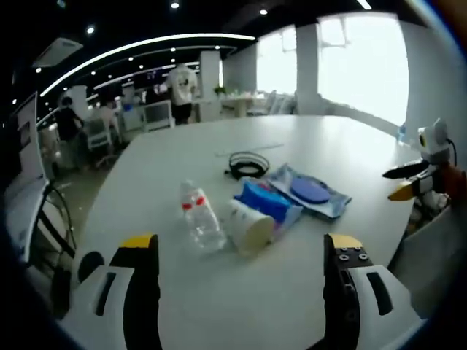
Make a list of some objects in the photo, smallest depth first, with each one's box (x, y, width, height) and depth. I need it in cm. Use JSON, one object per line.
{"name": "white paper cup", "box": [223, 199, 52, 56], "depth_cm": 20.0}
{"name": "clear plastic bottle", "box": [181, 180, 45, 72], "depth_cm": 22.5}
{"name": "blue plastic package", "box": [234, 182, 57, 42], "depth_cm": 26.6}
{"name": "purple oval object", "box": [290, 177, 41, 27], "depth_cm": 34.5}
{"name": "black cable coil", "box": [225, 152, 45, 28], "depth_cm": 47.3}
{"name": "white office chair", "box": [142, 101, 32, 31], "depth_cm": 184.1}
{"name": "white office chair", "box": [277, 95, 19, 20], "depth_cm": 234.4}
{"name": "green potted plant", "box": [214, 85, 12, 12], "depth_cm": 329.1}

